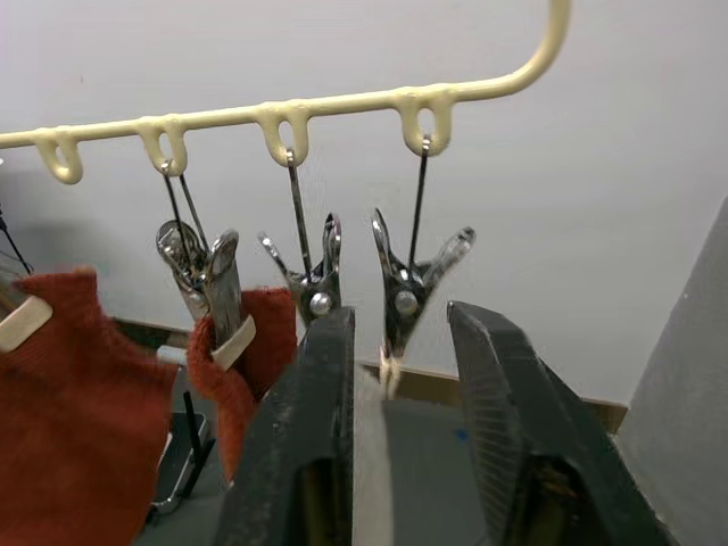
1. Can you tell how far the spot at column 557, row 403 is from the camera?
0.069 m, roughly.
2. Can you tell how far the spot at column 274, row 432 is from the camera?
0.065 m, roughly.
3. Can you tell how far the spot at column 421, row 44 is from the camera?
0.665 m, roughly.
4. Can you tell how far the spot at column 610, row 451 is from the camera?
0.064 m, roughly.
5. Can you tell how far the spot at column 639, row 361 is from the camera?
0.886 m, roughly.
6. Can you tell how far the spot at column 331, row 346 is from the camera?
0.080 m, roughly.
